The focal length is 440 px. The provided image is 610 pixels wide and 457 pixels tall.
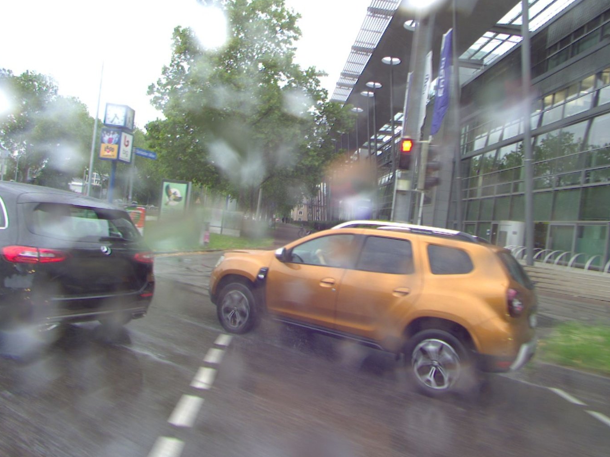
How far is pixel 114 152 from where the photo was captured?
19.7 meters

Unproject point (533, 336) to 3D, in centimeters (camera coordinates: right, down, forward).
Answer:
(212, 97, 412)

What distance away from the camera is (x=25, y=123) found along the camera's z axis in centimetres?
5817

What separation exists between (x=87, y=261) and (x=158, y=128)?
1155 inches

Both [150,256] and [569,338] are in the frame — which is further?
[569,338]

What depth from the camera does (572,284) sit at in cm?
1608

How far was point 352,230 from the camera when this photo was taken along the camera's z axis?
92.2 feet

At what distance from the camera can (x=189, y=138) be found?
93.9 ft

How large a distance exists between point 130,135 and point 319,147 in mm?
16065

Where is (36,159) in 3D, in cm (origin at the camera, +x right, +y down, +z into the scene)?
(-3868, -954, 6436)

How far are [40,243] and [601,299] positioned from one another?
16.8 metres

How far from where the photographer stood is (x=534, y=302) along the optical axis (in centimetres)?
421

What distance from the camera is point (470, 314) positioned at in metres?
4.32

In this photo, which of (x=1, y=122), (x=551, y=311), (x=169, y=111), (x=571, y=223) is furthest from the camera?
(x=1, y=122)

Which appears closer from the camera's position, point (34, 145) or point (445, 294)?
point (445, 294)

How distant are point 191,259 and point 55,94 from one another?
200 ft

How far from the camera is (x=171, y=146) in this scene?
94.4ft

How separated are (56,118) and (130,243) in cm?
6669

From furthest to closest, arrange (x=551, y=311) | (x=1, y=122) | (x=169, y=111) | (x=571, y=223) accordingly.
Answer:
1. (x=1, y=122)
2. (x=169, y=111)
3. (x=571, y=223)
4. (x=551, y=311)

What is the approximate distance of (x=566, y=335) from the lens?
738 centimetres

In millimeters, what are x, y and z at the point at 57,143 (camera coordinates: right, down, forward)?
(-31893, -10564, 57454)

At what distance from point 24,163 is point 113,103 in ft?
208

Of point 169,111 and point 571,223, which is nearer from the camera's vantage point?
point 571,223
